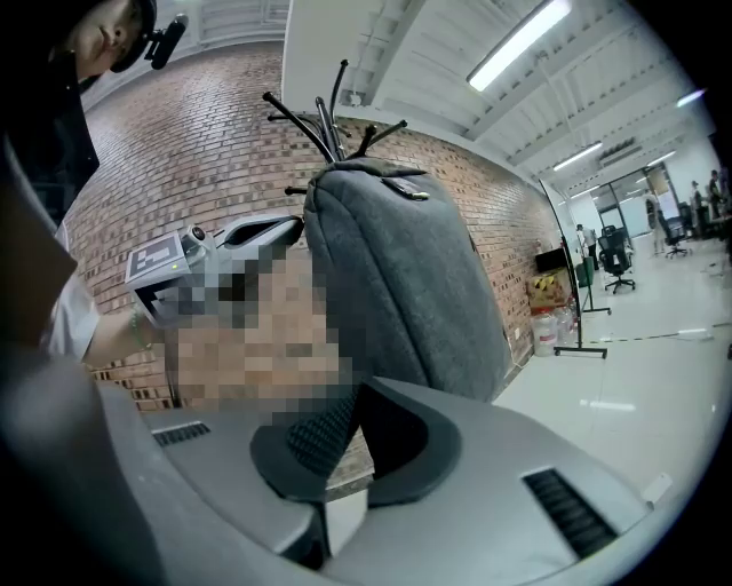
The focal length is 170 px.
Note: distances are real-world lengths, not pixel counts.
est. distance pixel (x=327, y=250) to pixel (x=240, y=220) - 13.4 cm
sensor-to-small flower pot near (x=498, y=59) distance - No small flower pot in this image
the bag near (x=400, y=276) distance from lens - 14.6 cm
Euclidean pixel (x=427, y=359)–pixel (x=437, y=153) - 177.1 cm
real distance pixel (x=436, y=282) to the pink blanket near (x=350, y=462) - Not in view
